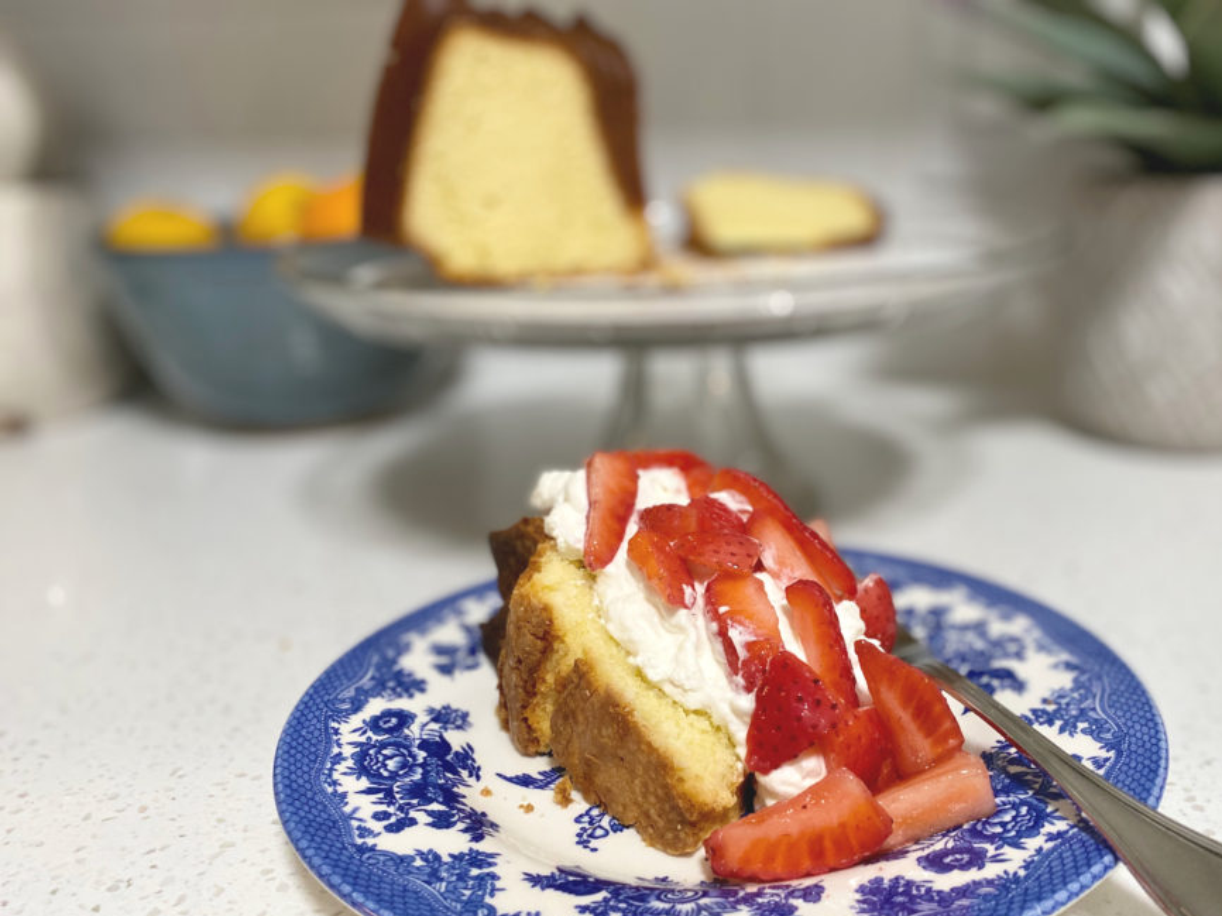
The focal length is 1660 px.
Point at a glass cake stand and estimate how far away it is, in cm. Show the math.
Position in the image: (672, 322)
Endpoints: (302, 299), (1042, 258)
Size in the image = √((1042 − 302)² + (299 − 258)²) = 741 px
Real size ≈ 25.0 cm
Distance from the camera = focal length × real size / size in the image = 1660 × 25.0 / 741 = 56.0 cm
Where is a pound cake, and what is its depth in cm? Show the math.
Position in the image: (718, 672)
Endpoints: (515, 525), (940, 829)
Size in the image = √((940 − 515)² + (829 − 525)²) = 523 px
Real size ≈ 13.2 cm
Distance from the camera = focal length × real size / size in the image = 1660 × 13.2 / 523 = 41.9 cm
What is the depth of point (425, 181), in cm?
61.1
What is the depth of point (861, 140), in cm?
83.3
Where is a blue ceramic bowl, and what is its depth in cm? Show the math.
Position in the image: (251, 342)
Endpoints: (110, 290), (414, 400)
Size in the image = √((414 − 110)² + (400 − 290)²) = 323 px
Real size ≈ 15.1 cm
Distance from the camera = focal length × real size / size in the image = 1660 × 15.1 / 323 = 77.6 cm
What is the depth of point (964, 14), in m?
0.795
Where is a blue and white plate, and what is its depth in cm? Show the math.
Position in the image: (658, 913)
Endpoints: (289, 827), (1156, 798)
Size in the image = √((1156 − 289)² + (827 − 798)²) = 867 px
Real size ≈ 20.6 cm
Distance from the camera = focal length × real size / size in the image = 1660 × 20.6 / 867 = 39.4 cm
